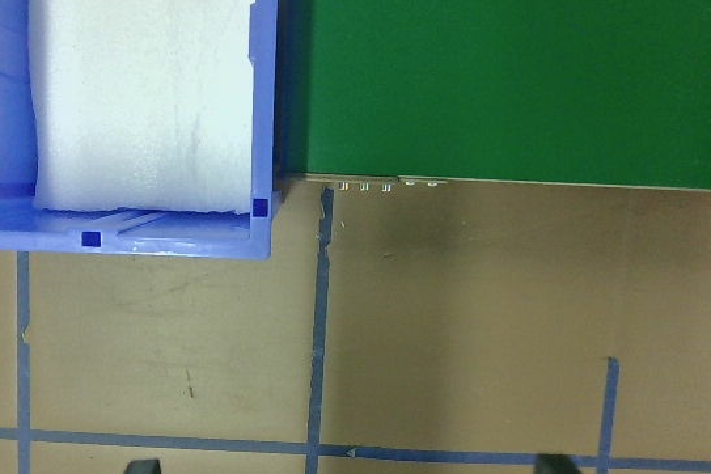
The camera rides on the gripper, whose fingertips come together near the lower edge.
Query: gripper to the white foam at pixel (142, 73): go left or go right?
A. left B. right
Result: A
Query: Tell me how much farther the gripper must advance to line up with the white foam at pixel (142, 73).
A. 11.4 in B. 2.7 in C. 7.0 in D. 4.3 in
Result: A
